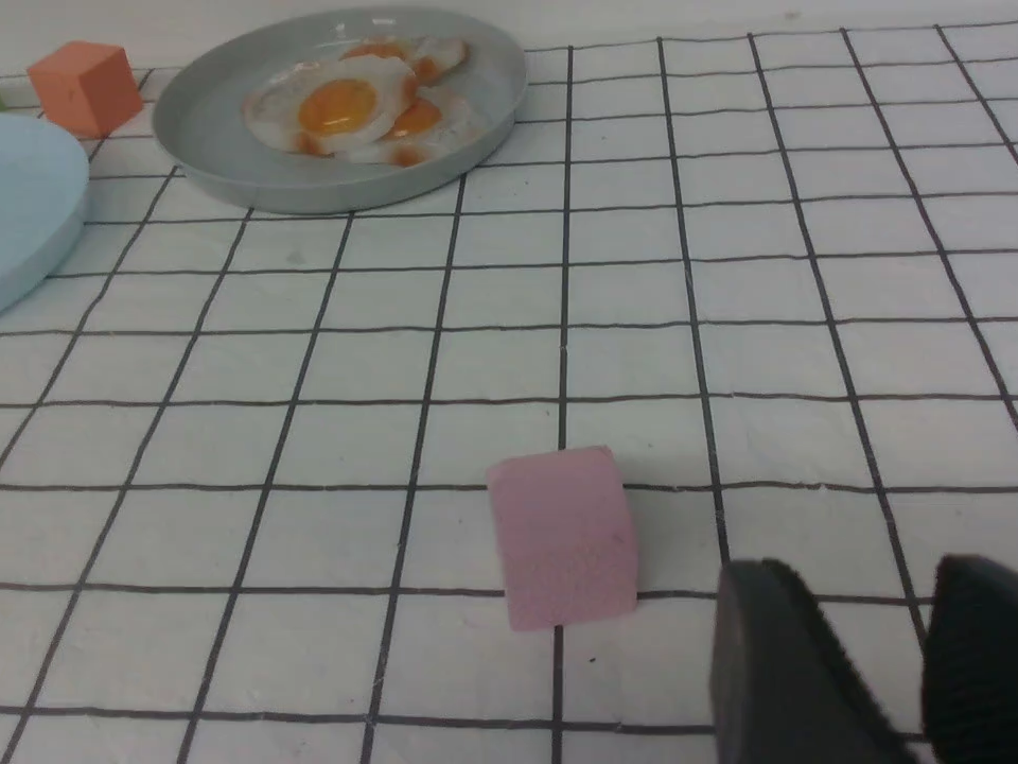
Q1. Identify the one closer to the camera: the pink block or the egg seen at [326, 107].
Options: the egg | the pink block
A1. the pink block

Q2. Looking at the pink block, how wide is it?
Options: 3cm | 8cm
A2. 3cm

